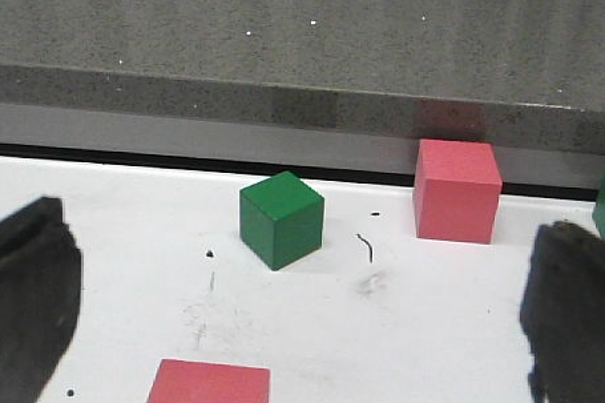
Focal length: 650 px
The real-world width of the red cube at <458, 178> is close to 0.069 m.
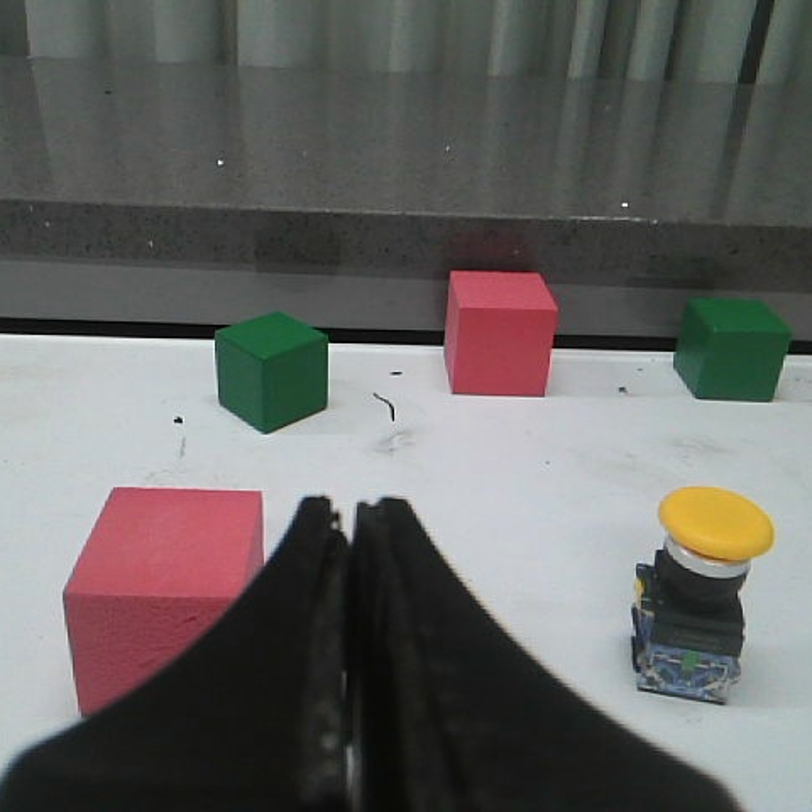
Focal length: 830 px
The real-world width of the green cube at <269, 356> is close to 0.064 m.
